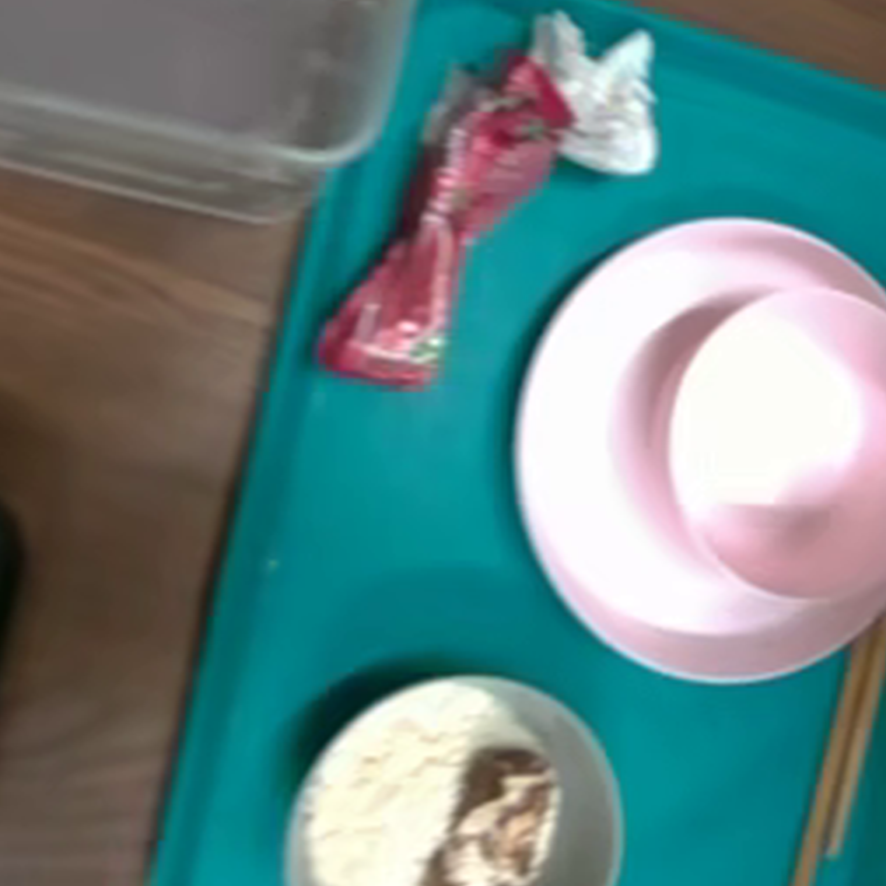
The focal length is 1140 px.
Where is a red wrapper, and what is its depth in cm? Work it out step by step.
Pixel: (488, 159)
Edges: (364, 380), (538, 68)
Apparent size = √((538 − 364)² + (380 − 68)²) = 357 px
Actual size ≈ 13.1 cm
Depth = focal length × actual size / apparent size = 1140 × 13.1 / 357 = 41.8 cm
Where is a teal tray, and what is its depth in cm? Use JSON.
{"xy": [379, 593], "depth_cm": 44.4}
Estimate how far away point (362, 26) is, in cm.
39.6
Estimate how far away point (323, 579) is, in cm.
43.8
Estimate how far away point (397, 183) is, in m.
0.448
